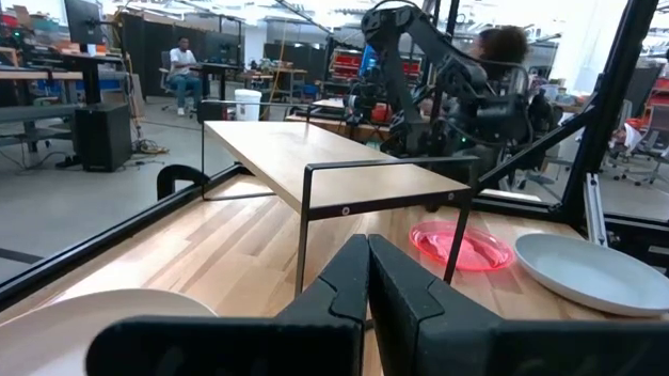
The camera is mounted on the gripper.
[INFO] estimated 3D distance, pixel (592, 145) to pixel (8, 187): 140.2 in.
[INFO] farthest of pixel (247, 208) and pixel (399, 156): Pixel (399, 156).
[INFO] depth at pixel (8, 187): 103.0 in.
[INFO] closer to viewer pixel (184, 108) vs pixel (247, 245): Pixel (247, 245).
